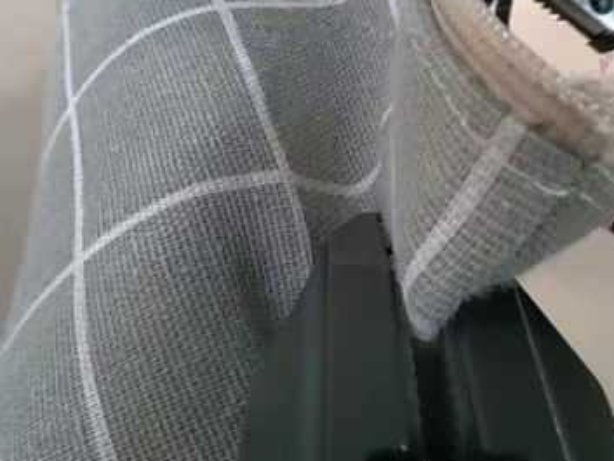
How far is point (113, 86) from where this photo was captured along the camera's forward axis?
0.389 feet

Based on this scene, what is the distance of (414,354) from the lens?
6.9cm

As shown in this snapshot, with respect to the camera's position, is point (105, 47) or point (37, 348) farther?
point (105, 47)

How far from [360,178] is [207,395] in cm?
4.0

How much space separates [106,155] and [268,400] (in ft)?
0.197

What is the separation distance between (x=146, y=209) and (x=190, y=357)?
0.022m

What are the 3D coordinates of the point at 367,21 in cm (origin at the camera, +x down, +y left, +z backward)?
(-3.8, -1.1, -12.3)

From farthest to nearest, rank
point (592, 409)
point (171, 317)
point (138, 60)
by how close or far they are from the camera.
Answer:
point (138, 60)
point (171, 317)
point (592, 409)

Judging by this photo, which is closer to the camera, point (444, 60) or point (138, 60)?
point (444, 60)

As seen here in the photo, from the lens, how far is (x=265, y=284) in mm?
95

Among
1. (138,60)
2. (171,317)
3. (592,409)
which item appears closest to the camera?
(592,409)

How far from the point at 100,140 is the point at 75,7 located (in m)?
0.050

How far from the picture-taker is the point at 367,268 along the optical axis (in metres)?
0.071

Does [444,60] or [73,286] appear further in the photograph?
[73,286]

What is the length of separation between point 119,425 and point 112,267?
0.021 m

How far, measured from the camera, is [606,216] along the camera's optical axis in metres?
0.063

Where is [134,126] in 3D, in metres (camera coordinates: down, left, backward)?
(-0.016, 0.027, -0.108)

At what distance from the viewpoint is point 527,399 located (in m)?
0.061

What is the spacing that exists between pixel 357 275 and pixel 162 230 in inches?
1.41

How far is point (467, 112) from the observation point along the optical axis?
2.52 inches

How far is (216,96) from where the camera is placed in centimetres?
11.0

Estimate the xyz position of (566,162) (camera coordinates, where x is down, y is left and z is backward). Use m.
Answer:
(-0.006, -0.023, -0.060)

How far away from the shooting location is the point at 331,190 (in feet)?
0.342
